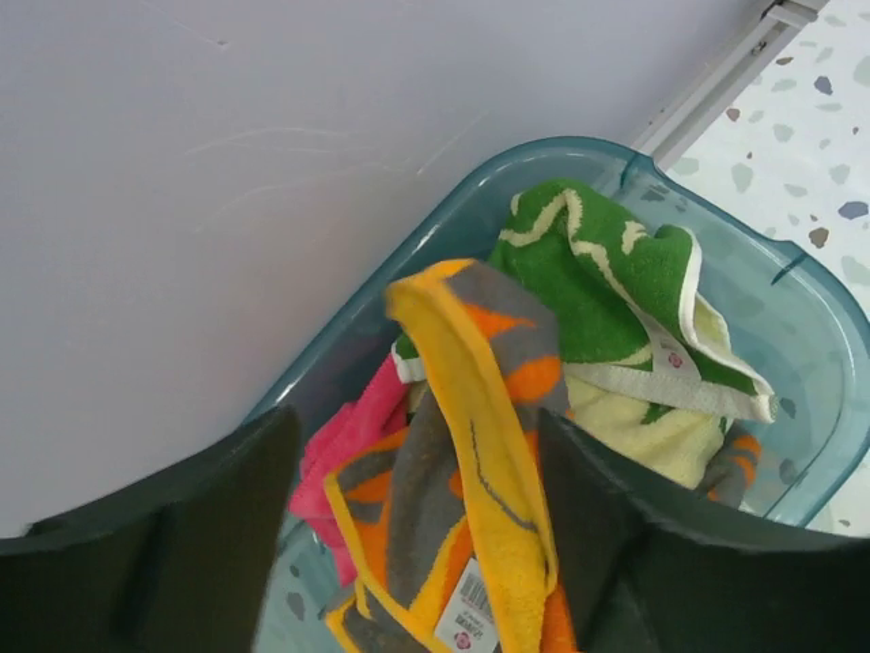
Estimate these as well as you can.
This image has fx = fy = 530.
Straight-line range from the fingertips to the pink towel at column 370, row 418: 20.3cm.
